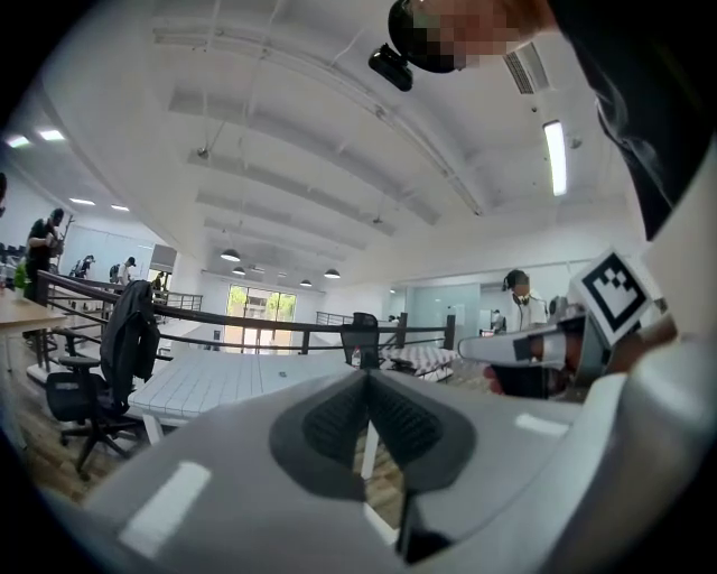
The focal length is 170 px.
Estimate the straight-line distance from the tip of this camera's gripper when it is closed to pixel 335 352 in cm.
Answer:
164.0

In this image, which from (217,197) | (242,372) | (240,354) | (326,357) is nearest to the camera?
(242,372)

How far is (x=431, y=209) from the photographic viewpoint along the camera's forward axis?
11.821ft

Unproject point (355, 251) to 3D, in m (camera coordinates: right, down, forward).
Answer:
(-0.247, -1.279, 6.056)

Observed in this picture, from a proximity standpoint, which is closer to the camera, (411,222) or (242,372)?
(242,372)

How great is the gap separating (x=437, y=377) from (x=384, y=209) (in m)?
3.77

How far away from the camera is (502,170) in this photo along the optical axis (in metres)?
1.92

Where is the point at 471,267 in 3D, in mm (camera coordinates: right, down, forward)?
(2356, -422, 3294)

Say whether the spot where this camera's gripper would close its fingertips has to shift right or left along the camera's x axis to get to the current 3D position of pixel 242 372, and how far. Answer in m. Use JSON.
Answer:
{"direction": "left", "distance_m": 0.680}

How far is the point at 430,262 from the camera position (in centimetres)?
402.4

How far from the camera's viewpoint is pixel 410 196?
10.458 ft

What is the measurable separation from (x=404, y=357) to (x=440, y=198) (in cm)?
323.0

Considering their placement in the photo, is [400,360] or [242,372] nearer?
[242,372]

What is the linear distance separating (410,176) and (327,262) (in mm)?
4641

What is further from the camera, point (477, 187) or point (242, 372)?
point (477, 187)

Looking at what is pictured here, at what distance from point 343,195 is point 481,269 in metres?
3.41

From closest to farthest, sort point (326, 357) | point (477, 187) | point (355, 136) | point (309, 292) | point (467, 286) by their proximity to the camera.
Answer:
1. point (326, 357)
2. point (355, 136)
3. point (477, 187)
4. point (467, 286)
5. point (309, 292)

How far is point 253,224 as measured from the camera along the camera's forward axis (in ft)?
14.19

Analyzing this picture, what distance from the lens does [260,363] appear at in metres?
0.97

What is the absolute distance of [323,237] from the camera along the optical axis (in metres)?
4.98

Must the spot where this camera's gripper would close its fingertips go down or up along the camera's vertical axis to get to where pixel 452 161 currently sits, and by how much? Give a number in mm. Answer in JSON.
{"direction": "up", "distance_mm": 1841}

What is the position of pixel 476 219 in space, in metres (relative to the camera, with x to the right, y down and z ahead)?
(2.591, -1.538, 3.264)

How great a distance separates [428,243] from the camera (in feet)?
13.62

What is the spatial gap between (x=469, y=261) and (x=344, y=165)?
10.366ft

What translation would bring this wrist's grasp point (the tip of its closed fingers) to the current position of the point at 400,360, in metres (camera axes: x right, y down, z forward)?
(0.368, 0.677, 1.463)

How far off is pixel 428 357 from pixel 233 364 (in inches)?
70.54

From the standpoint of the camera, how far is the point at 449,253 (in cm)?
370.0
